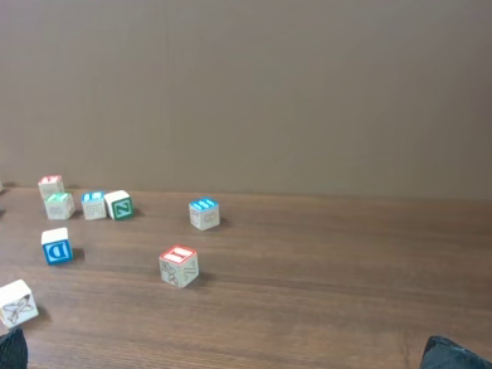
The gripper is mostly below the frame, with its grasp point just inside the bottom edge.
- Sideways distance, fingertips to the pale wooden cube near (14, 300)? Answer in a sentence.
- My estimate is 19.5 centimetres to the left.
- What distance separates the pale wooden cube near (14, 300) from the camera? Tell me briefly.
- About 37.5 centimetres.
